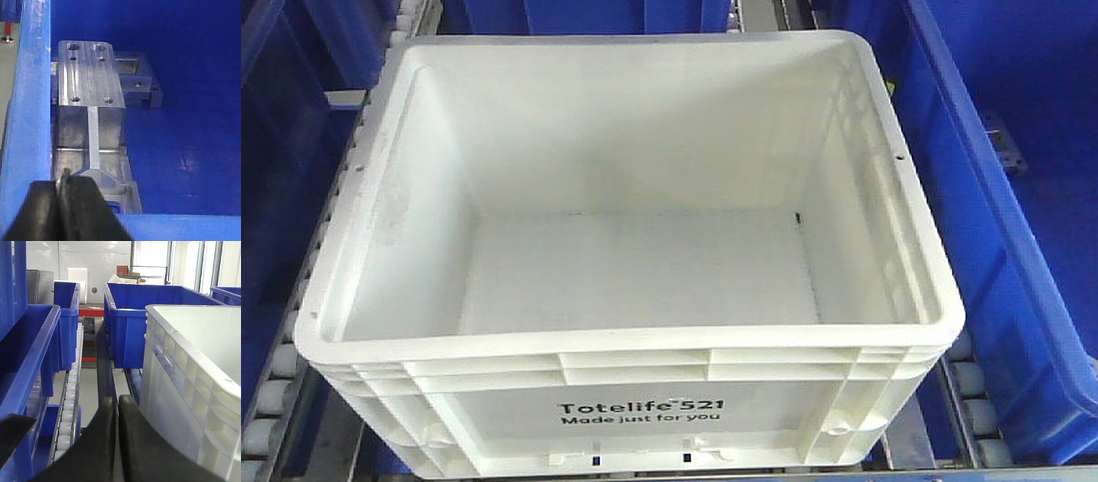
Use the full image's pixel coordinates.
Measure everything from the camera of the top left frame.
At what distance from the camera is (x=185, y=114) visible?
545 millimetres

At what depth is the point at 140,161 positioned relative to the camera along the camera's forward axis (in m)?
0.46

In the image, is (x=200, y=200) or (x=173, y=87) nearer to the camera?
(x=200, y=200)

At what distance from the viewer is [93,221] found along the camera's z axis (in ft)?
0.34

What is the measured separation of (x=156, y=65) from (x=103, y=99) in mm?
161

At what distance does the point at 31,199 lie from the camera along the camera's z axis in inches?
4.51

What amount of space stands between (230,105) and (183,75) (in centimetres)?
6.9

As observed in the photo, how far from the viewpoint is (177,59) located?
643 mm

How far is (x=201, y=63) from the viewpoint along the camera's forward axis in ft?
2.10

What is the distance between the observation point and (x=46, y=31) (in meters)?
0.28

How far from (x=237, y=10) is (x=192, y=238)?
1.574ft

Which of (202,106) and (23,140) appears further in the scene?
(202,106)

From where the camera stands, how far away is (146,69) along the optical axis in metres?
0.57

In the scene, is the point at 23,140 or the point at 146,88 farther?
the point at 146,88

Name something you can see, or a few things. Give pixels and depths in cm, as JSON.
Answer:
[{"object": "blue crate", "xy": [198, 106], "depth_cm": 56.2}]

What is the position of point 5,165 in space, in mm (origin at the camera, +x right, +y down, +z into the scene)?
(-39, 16, 180)

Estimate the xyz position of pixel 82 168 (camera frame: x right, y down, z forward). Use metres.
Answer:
(-0.031, 0.039, 0.431)

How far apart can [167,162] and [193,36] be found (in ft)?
0.70
